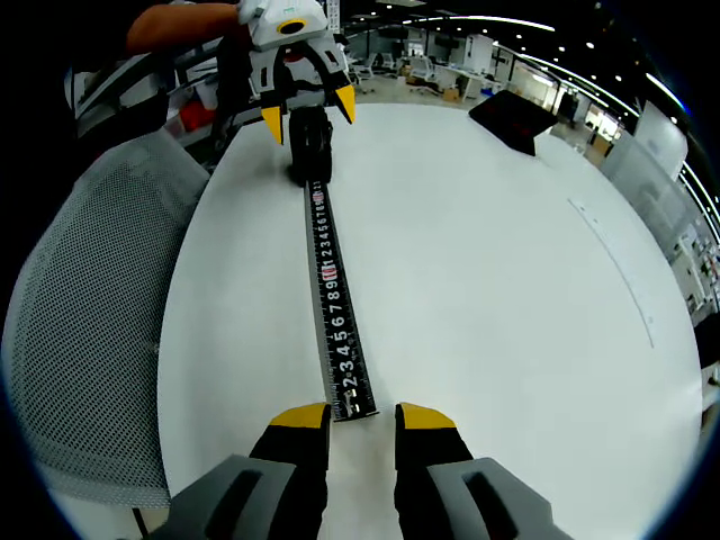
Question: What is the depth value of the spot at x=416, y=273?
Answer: 188 mm

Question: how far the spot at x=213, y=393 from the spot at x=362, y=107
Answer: 588 mm

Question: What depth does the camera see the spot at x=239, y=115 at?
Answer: 821 mm

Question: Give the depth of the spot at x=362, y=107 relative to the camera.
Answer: 441 mm

